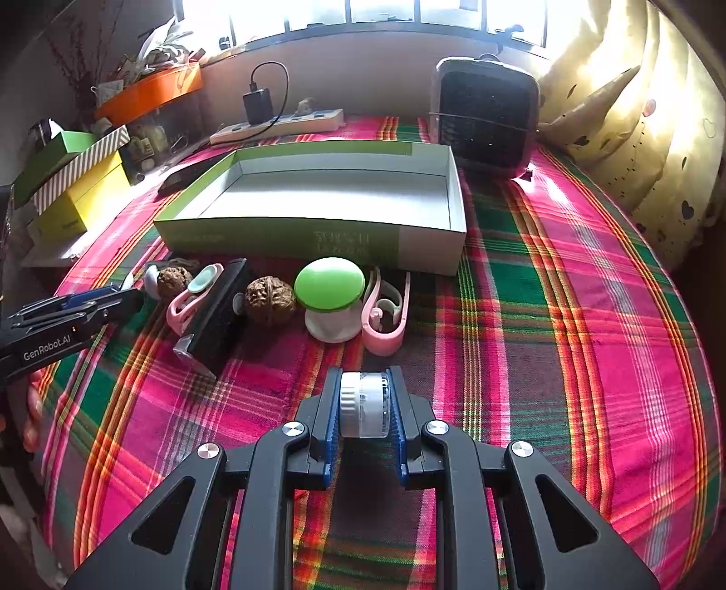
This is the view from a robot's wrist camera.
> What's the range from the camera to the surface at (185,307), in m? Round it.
roughly 0.14 m
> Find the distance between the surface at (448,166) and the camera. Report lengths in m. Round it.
roughly 0.23 m
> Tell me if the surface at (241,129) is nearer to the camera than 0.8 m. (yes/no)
yes
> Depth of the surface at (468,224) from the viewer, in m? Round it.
roughly 0.21 m
